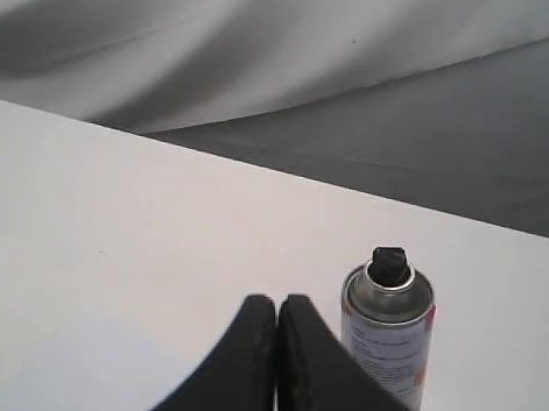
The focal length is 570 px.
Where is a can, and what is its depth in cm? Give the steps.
Pixel: (392, 339)
Endpoints: (342, 319), (430, 333)
Apparent size = sqrt((430 - 342)^2 + (333 - 319)^2) = 89 px
True size: about 5.7 cm
Distance = focal length * true size / apparent size = 570 * 5.7 / 89 = 36.5 cm
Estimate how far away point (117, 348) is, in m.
0.544
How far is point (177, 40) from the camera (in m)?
1.046
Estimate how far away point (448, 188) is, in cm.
104.5
